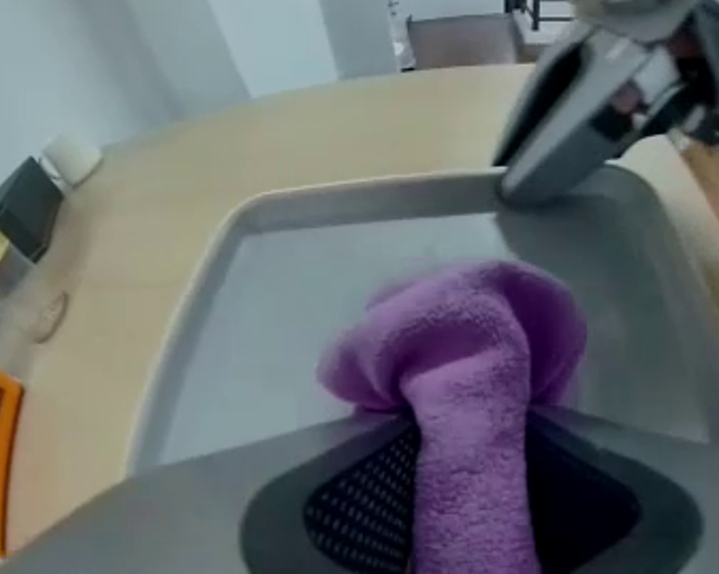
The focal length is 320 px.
<question>What is the depth value of the cloth seen at (470, 440)? Report lengths in inches.</question>
<answer>3.0 inches.</answer>
<question>Please tell me whether the tray seen at (254, 336) or the spot at pixel (276, 126) is farther from the camera.</question>
<answer>The spot at pixel (276, 126).</answer>
<question>distance from camera to the spot at pixel (547, 37)? Report lengths in inches.</question>
<answer>79.7 inches.</answer>
